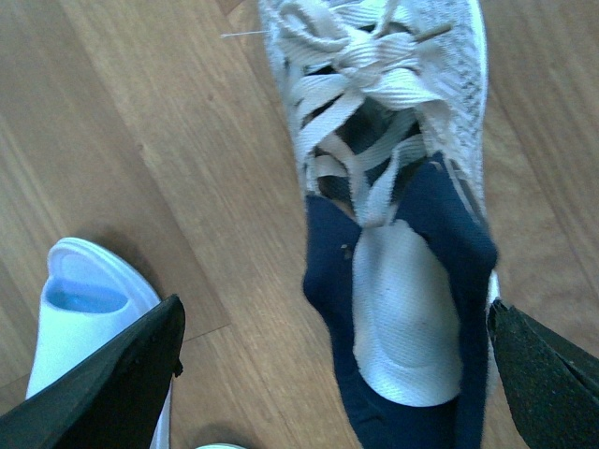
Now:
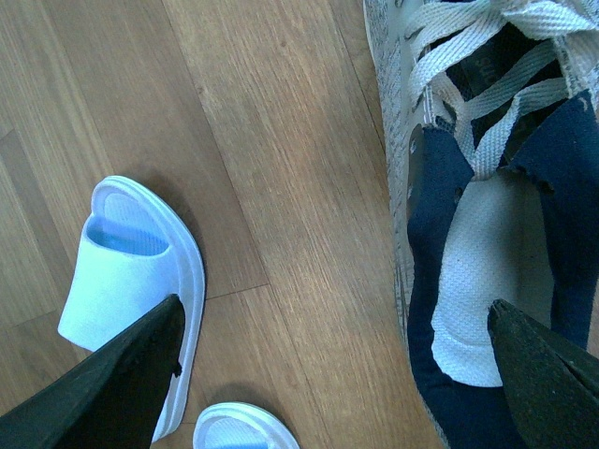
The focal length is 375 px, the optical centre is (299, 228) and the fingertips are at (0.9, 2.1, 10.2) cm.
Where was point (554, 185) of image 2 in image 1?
[432, 236]
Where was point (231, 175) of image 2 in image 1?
[180, 224]
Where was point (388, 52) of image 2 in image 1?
[287, 114]
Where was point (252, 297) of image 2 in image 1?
[216, 339]
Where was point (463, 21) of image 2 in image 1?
[334, 92]
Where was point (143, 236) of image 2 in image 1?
[104, 292]
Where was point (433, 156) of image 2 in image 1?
[316, 223]
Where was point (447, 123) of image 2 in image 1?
[341, 178]
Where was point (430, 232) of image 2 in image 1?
[322, 294]
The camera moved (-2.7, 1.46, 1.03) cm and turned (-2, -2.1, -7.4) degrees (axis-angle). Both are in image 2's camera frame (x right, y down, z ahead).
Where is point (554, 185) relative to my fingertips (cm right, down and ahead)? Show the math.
Match in image 1: (432, 236)
Lens distortion: small
With the camera's turn undone = (432, 236) rotated by (2, 2.1, 7.4) degrees = (446, 241)
Shift in x = 446 - 554 = -108 px
Pixels from centre = 446 - 299 = 147 px
Depth = (focal length * move right - pixels from centre * move ahead) / shift = (375 * (-2.7) - 147 * 1.03) / (-108) = (-1012.5 - 151.41) / (-108) = -1163.91 / (-108) = 10.8 cm
Right of the camera = (x - centre x) * depth / focal length = (554 - 299) * 10.8 / 375 = 7.3 cm
Down from the camera = (y - centre y) * depth / focal length = (185 - 228) * 10.8 / 375 = -1.2 cm
From the fingertips = (right, down, depth) - fingertips = (7.3, -1.2, 10.8) - (0.9, 2.1, 10.2) = (6.4, -3.3, 0.6) cm
Would the fingertips close on that exact spot? no
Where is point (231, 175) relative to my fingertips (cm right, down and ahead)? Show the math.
Match in image 1: (180, 224)
Lens distortion: small
With the camera's turn undone = (180, 224) rotated by (2, 2.1, 7.4) degrees = (197, 197)
Shift in x = 197 - 231 = -34 px
Pixels from centre = 197 - 299 = -102 px
Depth = (focal length * move right - pixels from centre * move ahead) / shift = (375 * (-2.7) - (-102) * 1.03) / (-34) = (-1012.5 - (-105.06)) / (-34) = -907.44 / (-34) = 26.7 cm
Right of the camera = (x - centre x) * depth / focal length = (231 - 299) * 26.7 / 375 = -4.8 cm
Down from the camera = (y - centre y) * depth / focal length = (175 - 228) * 26.7 / 375 = -3.8 cm
From the fingertips = (right, down, depth) - fingertips = (-4.8, -3.8, 26.7) - (0.9, 2.1, 10.2) = (-5.7, -5.9, 16.5) cm
Would the fingertips close on that exact spot? no
